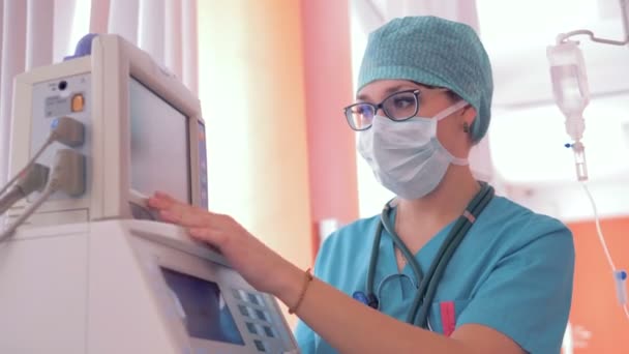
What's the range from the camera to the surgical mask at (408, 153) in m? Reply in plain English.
The distance from the camera to the surgical mask at (408, 153) is 1.92m.
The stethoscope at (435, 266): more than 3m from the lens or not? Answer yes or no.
no
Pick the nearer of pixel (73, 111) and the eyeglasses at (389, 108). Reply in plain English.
Comparing pixel (73, 111) and the eyeglasses at (389, 108), the smaller distance from the camera belongs to pixel (73, 111).
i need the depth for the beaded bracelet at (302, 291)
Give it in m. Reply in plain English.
From the lens, the beaded bracelet at (302, 291) is about 1.52m away.
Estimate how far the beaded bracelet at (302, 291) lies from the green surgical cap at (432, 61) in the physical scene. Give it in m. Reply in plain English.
The direct distance between the green surgical cap at (432, 61) and the beaded bracelet at (302, 291) works out to 0.57m.
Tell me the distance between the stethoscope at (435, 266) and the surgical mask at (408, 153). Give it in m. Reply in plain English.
The estimated distance from the surgical mask at (408, 153) to the stethoscope at (435, 266) is 0.21m.
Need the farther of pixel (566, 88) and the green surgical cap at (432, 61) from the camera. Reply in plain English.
For pixel (566, 88) versus the green surgical cap at (432, 61), the deeper object is pixel (566, 88).
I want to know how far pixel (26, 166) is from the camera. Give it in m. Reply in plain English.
Pixel (26, 166) sits 1.44m from the camera.
